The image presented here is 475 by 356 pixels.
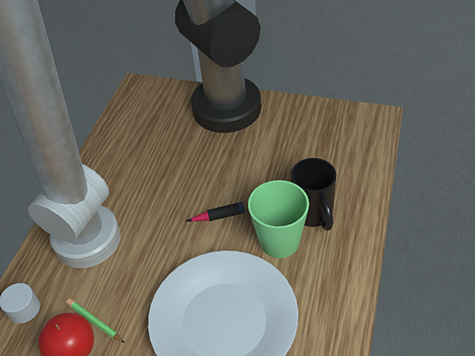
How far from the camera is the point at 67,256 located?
847 millimetres

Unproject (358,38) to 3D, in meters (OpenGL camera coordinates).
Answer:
(0.533, 0.611, -2.511)

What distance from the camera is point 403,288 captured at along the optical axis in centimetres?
170.4

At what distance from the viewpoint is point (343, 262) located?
84.2cm

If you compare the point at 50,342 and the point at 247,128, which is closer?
the point at 50,342

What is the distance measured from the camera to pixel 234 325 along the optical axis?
78.5 centimetres

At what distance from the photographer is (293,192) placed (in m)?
0.832

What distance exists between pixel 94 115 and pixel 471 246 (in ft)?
4.872

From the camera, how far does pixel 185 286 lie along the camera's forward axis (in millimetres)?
823

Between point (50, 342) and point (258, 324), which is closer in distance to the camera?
point (50, 342)

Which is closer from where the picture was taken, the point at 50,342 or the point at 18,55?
the point at 18,55

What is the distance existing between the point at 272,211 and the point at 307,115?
0.855ft

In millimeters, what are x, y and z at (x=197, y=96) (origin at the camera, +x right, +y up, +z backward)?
(-75, 152, -1057)

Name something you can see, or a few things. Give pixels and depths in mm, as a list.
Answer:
- plate (223, 308): 803 mm
- cylinder (19, 302): 798 mm

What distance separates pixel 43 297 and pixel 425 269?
49.08 inches

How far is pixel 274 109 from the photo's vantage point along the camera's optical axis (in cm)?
107.0

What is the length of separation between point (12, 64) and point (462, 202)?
5.392ft

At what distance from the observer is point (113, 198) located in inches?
37.64
